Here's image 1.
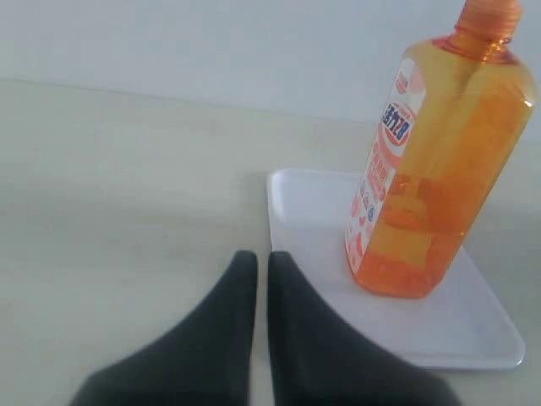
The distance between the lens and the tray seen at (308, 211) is 458 millimeters.
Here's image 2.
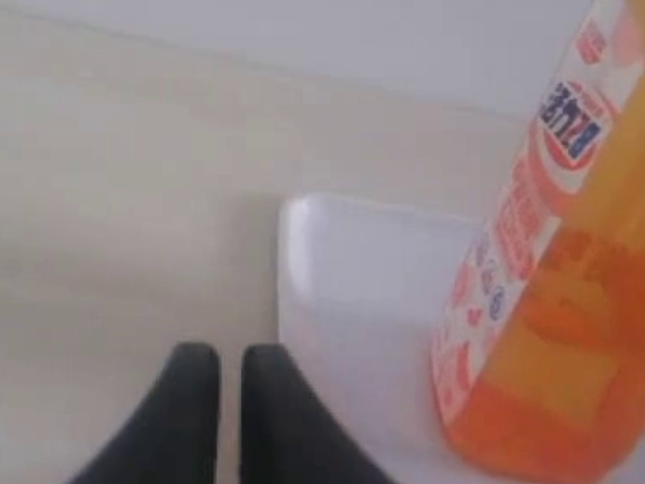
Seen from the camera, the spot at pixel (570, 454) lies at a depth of 369 millimeters.
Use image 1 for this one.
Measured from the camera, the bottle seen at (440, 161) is 298 millimeters away.
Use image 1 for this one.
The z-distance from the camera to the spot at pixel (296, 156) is 560 millimeters.
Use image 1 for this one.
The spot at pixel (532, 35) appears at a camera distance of 616 millimeters.
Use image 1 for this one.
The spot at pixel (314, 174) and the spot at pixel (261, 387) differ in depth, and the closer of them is the spot at pixel (261, 387).
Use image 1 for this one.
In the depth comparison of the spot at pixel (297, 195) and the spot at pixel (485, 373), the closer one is the spot at pixel (485, 373).
